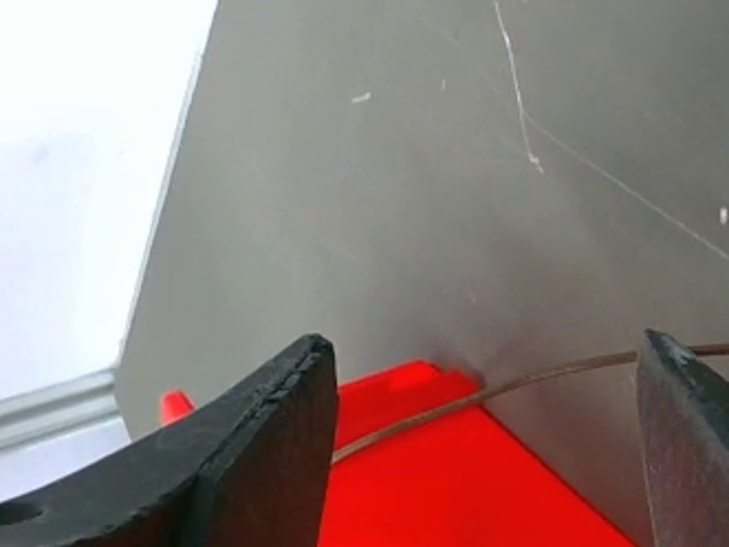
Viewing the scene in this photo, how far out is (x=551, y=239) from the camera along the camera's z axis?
0.202 meters

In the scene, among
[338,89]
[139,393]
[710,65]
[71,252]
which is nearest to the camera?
[710,65]

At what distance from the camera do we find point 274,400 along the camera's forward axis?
0.370 ft

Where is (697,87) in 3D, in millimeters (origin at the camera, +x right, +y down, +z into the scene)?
(63, -35, 156)

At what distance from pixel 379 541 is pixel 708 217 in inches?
3.88

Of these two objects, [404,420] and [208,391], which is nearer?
[404,420]

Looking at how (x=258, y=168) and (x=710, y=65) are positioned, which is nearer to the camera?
(x=710, y=65)

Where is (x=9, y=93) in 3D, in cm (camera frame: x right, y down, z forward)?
(-15.2, -7.8, 39.0)

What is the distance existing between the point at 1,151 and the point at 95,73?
0.062 meters

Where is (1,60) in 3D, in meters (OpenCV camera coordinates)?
(-0.148, -0.088, 0.371)

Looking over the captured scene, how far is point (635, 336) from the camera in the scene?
18.5 centimetres

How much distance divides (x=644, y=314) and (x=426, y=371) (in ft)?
0.272

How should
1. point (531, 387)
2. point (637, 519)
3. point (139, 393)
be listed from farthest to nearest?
point (139, 393) → point (531, 387) → point (637, 519)

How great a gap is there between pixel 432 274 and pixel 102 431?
50.7 cm

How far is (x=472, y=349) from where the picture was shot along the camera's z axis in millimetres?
242

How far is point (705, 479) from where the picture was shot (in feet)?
0.315

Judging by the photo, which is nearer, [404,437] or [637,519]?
[637,519]

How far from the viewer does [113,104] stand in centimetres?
42.1

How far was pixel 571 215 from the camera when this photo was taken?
195 mm

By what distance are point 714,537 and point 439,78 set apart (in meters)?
0.158

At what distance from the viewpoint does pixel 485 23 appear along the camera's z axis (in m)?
0.205

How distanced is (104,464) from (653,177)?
12.1 centimetres

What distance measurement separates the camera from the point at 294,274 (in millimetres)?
334
